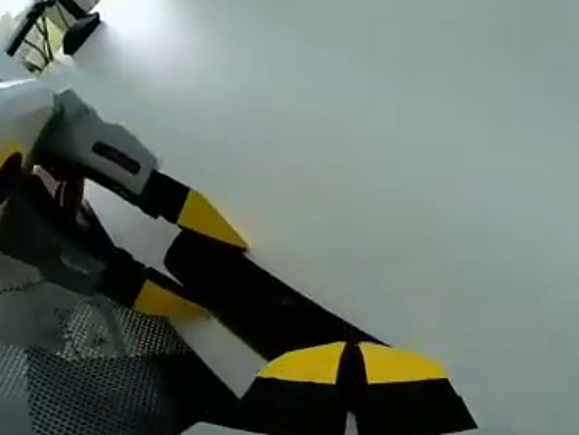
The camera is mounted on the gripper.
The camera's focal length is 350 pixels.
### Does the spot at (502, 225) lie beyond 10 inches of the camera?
No

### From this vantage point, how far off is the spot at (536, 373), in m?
Around 0.123 meters

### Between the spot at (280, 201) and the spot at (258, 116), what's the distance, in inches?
Around 2.9 inches

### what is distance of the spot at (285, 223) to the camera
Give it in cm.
Around 20.8 centimeters

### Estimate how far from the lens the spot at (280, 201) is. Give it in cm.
Around 21.5 centimeters

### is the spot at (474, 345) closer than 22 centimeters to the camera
Yes

